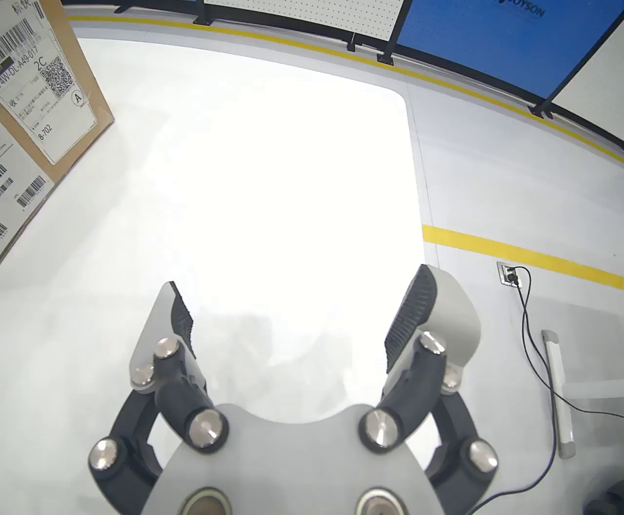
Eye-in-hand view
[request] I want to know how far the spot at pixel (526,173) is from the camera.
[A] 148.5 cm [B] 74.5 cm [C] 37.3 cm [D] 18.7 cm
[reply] [A] 148.5 cm
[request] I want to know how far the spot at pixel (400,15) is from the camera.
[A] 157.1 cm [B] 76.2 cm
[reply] [A] 157.1 cm
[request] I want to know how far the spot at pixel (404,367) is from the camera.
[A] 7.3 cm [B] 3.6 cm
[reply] [A] 7.3 cm
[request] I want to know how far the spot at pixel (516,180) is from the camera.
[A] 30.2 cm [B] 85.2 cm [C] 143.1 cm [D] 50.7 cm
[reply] [C] 143.1 cm
